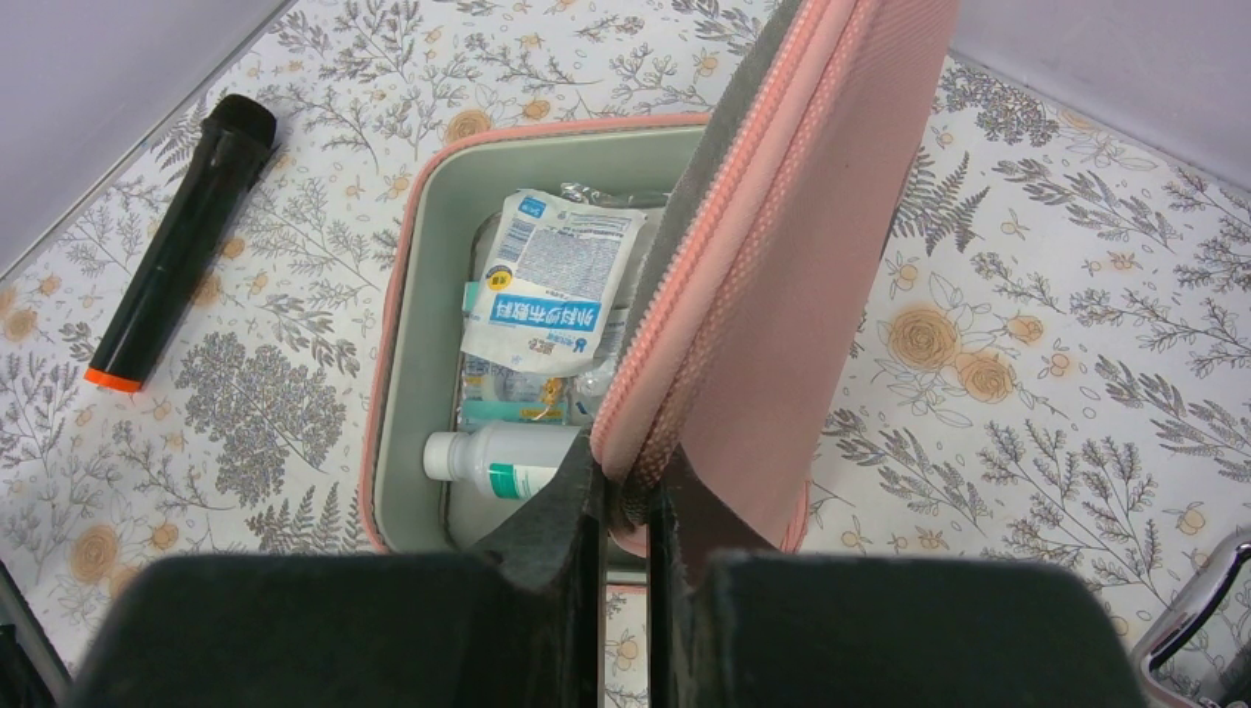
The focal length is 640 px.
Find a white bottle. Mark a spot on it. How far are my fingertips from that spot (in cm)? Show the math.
Where the fingertips would meet: at (628, 440), depth: about 14.9 cm
White bottle: at (506, 457), depth: about 35.7 cm
Ahead = object depth - fingertip depth = 35.7 - 14.9 = 20.8 cm
Right of the fingertips: about -6.9 cm
Down from the fingertips: about 3.6 cm
Distance = sqrt(ahead^2 + right^2 + down^2) = sqrt(20.8^2 + (-6.9)^2 + 3.6^2) = 22.2 cm
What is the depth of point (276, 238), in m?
0.496
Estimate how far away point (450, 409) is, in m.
0.405
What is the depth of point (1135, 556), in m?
0.329
